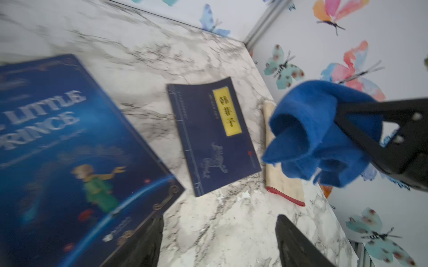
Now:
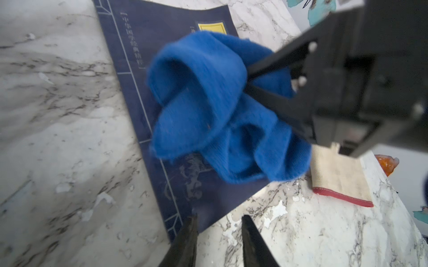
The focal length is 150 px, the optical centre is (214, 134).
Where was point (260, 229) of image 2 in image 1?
[234, 201]
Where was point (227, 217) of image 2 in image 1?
[218, 191]
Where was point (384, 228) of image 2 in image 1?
[314, 223]
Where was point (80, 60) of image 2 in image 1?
[162, 112]
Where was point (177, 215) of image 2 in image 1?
[199, 183]
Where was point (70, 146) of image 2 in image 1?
[160, 149]
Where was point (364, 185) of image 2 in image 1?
[301, 193]
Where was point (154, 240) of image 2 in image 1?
[188, 192]
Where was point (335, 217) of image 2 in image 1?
[279, 207]
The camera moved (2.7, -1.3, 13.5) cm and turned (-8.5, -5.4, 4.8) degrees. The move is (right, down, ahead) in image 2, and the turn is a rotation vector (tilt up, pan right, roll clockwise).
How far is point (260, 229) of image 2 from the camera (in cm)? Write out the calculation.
Same point in image 1: (234, 201)
Lens distortion: small, but non-square pixels can throw off triangulation
Depth by eye: about 13.0 cm
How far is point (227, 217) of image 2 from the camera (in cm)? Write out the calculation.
Same point in image 1: (218, 191)
Lens distortion: small, but non-square pixels can throw off triangulation
Depth by eye: about 11.8 cm
